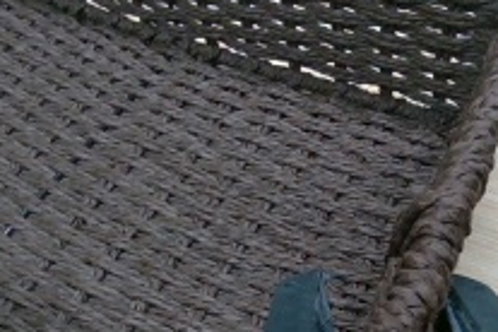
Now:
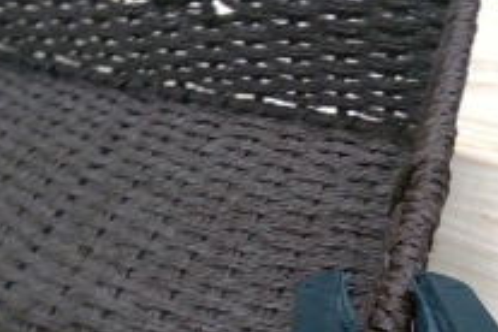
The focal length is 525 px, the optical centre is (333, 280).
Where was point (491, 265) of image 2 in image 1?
out of view
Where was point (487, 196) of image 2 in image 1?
out of view
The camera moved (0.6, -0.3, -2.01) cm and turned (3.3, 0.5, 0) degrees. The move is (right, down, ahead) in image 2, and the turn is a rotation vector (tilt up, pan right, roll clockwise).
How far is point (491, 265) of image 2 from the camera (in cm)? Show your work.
Same point in image 1: out of view, so can't triangulate
Depth ≈ 26.2 cm
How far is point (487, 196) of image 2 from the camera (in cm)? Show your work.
Same point in image 1: out of view, so can't triangulate
Depth ≈ 28.8 cm
